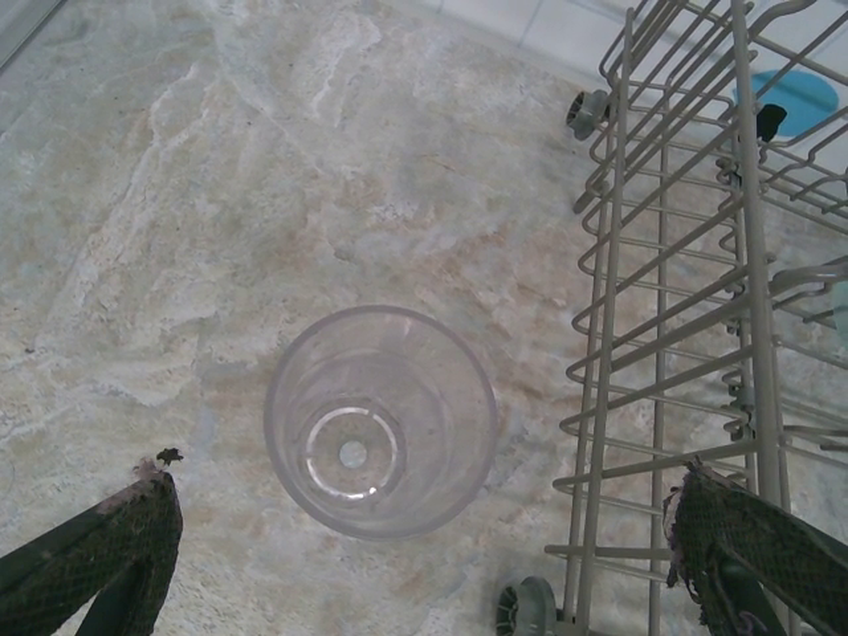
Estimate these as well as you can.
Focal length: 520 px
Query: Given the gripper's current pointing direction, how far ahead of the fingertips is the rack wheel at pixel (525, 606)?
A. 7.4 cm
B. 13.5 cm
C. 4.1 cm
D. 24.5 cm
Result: A
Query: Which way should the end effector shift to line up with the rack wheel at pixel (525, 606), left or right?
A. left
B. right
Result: B
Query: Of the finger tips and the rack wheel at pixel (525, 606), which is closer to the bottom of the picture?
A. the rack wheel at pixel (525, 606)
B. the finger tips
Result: A
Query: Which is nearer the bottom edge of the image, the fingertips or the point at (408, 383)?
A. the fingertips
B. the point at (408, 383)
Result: A
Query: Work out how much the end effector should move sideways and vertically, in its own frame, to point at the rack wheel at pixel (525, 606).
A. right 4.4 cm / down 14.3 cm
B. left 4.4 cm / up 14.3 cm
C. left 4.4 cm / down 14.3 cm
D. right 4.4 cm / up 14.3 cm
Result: A
